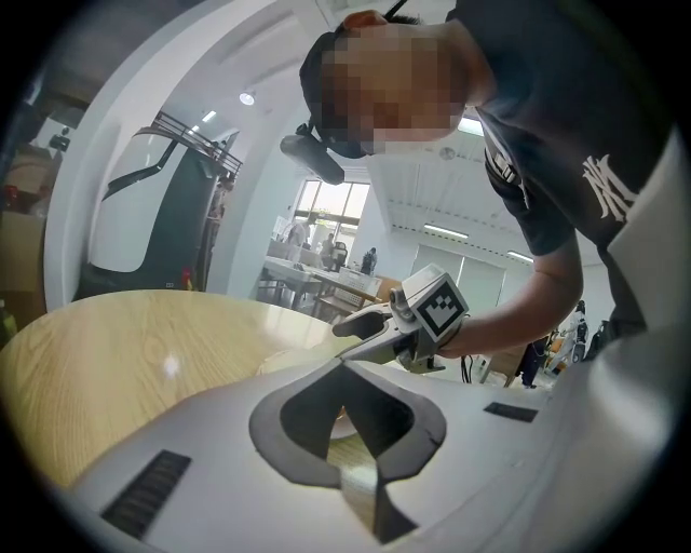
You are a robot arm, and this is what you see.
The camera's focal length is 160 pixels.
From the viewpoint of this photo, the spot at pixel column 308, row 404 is 0.071 meters away.
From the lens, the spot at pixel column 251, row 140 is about 4.418 meters away.
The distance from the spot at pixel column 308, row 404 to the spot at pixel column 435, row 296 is 0.175 meters.
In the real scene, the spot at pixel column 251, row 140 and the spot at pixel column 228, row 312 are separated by 7.258 meters, point to point.
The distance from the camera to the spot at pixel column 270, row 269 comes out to 0.899 meters.
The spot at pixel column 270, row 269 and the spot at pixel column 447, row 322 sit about 0.917 meters from each other.
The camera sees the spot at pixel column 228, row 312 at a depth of 0.302 meters.
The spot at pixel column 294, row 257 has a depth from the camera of 1.327 meters.
